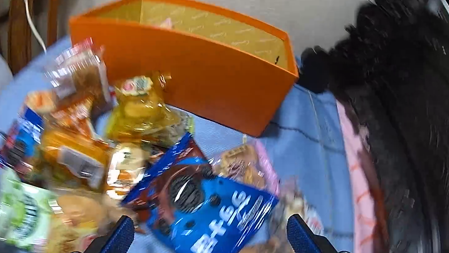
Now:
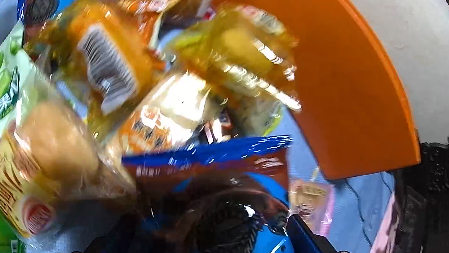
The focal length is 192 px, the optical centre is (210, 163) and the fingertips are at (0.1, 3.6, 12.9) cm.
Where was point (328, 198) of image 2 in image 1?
[257, 147]
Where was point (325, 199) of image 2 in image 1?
[253, 150]
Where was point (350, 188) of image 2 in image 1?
[286, 129]
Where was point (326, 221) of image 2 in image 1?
[263, 162]
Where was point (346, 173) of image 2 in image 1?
[264, 123]
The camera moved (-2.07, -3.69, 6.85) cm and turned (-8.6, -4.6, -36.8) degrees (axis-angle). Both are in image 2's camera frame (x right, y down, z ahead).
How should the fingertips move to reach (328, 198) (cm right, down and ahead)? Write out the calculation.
In image 1: (257, 147)
Lens distortion: too large to triangulate
Depth ~ 14.5 cm
Right of the camera ~ 10.5 cm
Down from the camera ~ 3.1 cm
Offset = (right, down, depth) - fingertips = (10.5, 3.1, 14.5) - (0.1, 3.6, 12.9) = (10.4, -0.5, 1.6) cm
Would closing now pinch that exact spot? no
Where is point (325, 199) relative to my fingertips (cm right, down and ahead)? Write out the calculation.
In image 1: (253, 150)
Lens distortion: too large to triangulate
Depth ~ 14.1 cm
Right of the camera ~ 9.8 cm
Down from the camera ~ 3.1 cm
Offset = (right, down, depth) - fingertips = (9.8, 3.1, 14.1) - (0.1, 3.6, 12.9) = (9.7, -0.5, 1.2) cm
Would closing now pinch that exact spot? no
